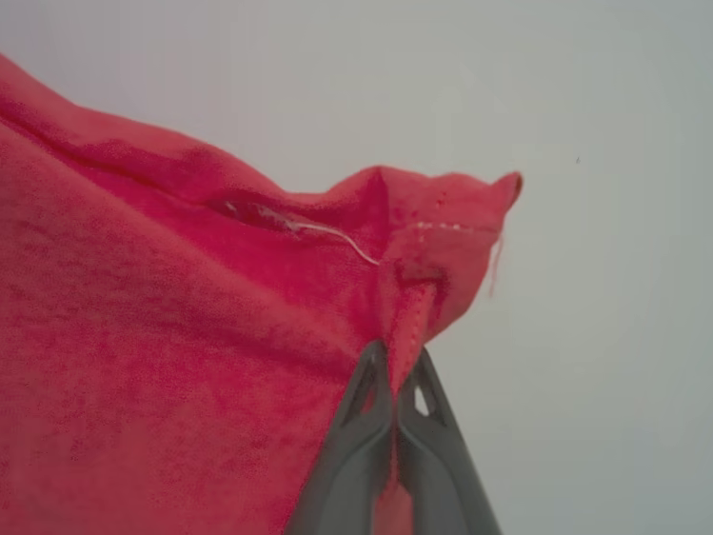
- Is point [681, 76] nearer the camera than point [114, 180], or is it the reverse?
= point [114, 180]
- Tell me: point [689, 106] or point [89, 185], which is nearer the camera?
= point [89, 185]
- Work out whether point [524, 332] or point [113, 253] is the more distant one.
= point [524, 332]
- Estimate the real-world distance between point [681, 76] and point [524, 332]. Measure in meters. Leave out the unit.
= 0.18
